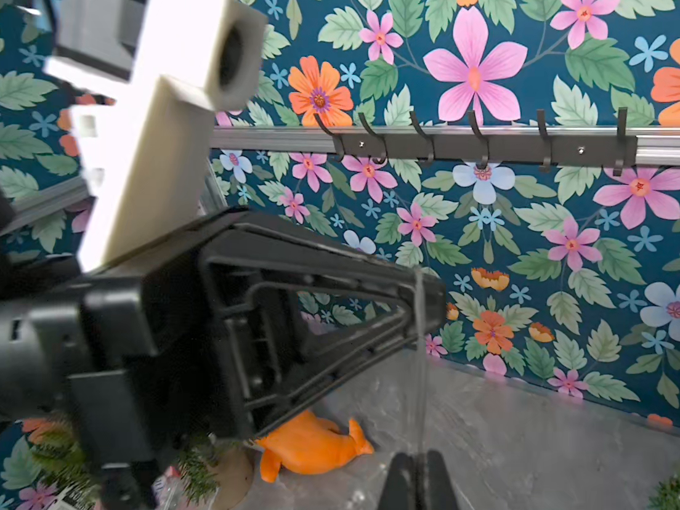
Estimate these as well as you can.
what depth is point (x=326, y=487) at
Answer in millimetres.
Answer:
626 mm
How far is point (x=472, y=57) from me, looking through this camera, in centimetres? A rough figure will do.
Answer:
46 cm
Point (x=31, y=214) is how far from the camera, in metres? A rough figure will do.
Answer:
0.70 m
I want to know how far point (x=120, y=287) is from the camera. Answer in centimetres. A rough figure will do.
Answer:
12 cm
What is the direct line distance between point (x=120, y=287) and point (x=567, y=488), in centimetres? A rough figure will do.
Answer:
61 cm
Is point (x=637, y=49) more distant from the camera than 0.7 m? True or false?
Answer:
false
